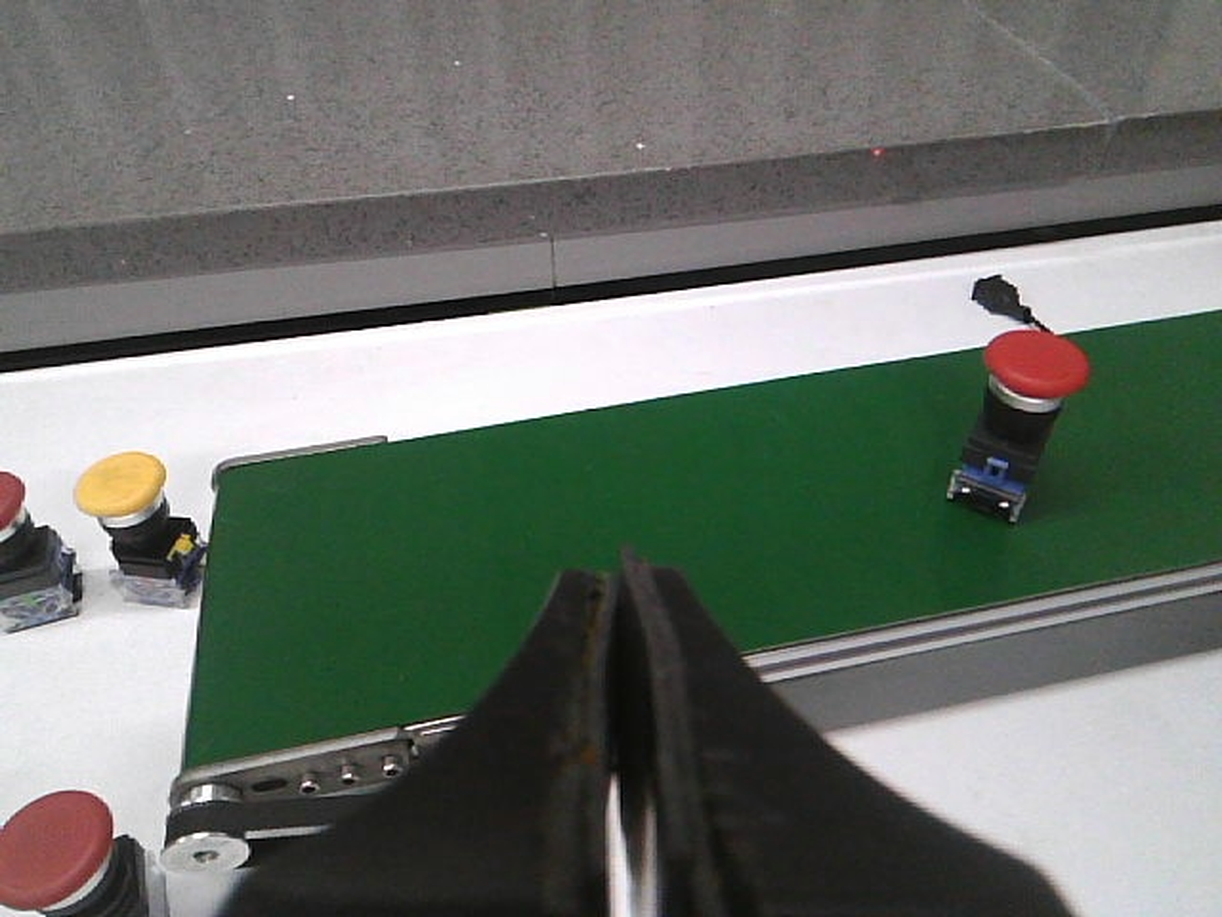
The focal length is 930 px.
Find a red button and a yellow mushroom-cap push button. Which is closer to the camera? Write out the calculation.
Red button: pixel (1037, 363), depth ~ 36.0 cm
Yellow mushroom-cap push button: pixel (159, 549), depth ~ 43.7 cm
Compare the depths: 36.0 < 43.7
Closer to the camera: red button
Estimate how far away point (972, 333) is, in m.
0.60
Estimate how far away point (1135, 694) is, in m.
0.41
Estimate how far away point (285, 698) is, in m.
0.34
